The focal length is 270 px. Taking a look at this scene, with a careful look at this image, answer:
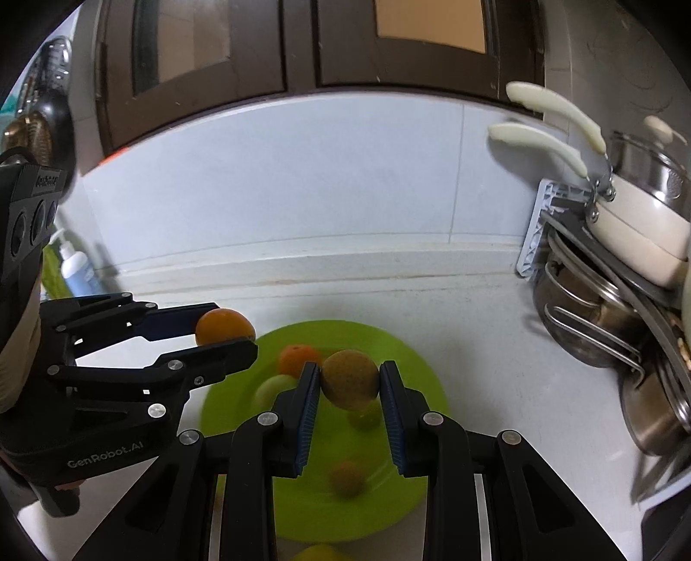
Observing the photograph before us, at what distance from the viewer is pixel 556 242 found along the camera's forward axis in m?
0.247

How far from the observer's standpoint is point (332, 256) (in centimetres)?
35.3

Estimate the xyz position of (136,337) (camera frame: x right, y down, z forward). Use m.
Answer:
(-0.317, 0.061, 0.298)

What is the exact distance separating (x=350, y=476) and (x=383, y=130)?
0.338 m

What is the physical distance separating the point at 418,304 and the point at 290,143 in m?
0.254

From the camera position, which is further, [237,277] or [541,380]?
[237,277]

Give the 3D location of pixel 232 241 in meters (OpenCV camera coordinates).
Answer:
(-0.166, -0.079, 0.347)

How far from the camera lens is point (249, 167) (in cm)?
28.2

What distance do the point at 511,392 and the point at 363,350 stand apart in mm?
165

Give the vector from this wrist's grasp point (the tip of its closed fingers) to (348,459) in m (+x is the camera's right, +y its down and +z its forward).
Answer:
(-0.002, 0.095, 0.057)

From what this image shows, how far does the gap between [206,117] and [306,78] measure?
141mm

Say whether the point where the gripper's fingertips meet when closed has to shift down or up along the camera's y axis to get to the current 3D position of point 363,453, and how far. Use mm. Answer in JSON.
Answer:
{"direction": "down", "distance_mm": 92}

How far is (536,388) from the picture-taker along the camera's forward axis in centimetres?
22.3

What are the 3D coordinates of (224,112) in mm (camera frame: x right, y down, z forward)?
(-149, -220, 235)

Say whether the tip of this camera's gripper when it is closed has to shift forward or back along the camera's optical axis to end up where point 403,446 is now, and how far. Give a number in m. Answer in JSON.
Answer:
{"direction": "back", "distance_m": 0.060}

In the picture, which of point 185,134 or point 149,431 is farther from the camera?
point 185,134

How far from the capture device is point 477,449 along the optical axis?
0.212ft

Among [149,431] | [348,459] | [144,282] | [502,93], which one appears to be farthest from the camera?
[144,282]

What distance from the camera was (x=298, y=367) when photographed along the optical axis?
0.224 m

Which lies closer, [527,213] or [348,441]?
[348,441]

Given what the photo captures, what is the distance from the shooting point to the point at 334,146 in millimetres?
273

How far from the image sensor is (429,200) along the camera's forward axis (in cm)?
32.0

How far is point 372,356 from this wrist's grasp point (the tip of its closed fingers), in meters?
0.134

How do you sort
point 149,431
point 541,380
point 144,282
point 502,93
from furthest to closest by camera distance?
point 144,282, point 502,93, point 541,380, point 149,431

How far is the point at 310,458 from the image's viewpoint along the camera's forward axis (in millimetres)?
188

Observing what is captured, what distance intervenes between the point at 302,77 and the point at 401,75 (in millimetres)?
134

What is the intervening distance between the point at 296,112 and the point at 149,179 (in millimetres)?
228
